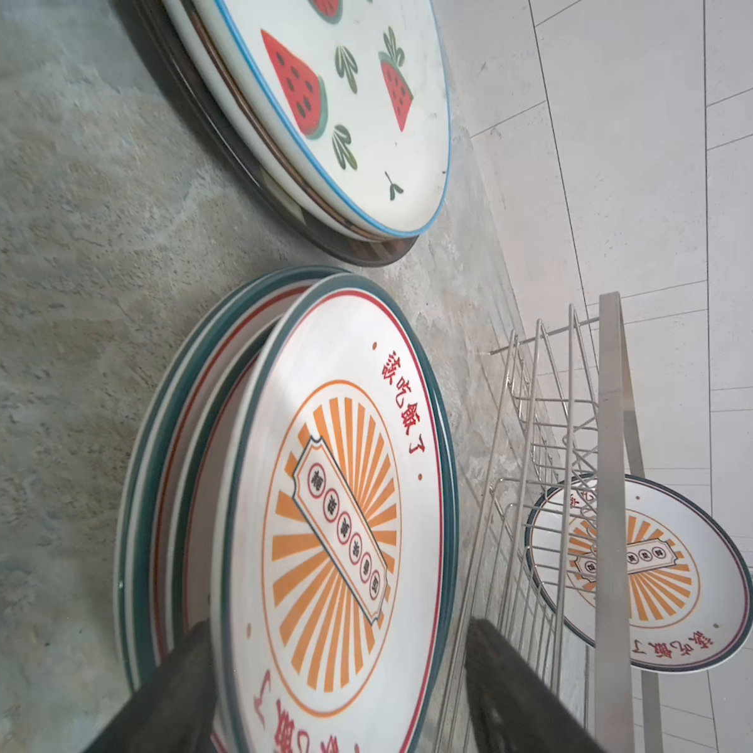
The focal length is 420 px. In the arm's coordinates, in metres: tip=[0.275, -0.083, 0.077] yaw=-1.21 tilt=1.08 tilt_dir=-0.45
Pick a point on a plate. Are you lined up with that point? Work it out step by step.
Plate: pixel (687, 571)
Spot straight below the gripper: (251, 622)
Offset right in the image ≈ 0.437 m
Offset up in the image ≈ -0.041 m (measured parallel to the ground, though from here the point appears above the landing spot)
Image right, in the arm's axes = (cos(yaw), sin(yaw)) = (cos(-1.21), sin(-1.21)) = (0.353, -0.936)
Image up, in the arm's axes = (-sin(yaw), cos(yaw)) = (0.936, 0.353)
Move = offset right × image right + offset up × image up = 0.437 × (0.353, -0.936) + (-0.041) × (0.936, 0.353) = (0.116, -0.424) m
Target = tip + move = (0.275, -0.083) + (0.116, -0.424) = (0.391, -0.507) m
Length of the move = √(0.116² + (-0.424)²) = 0.440 m
Lined up (within 0.02 m)? 0.440 ≥ 0.02, so no
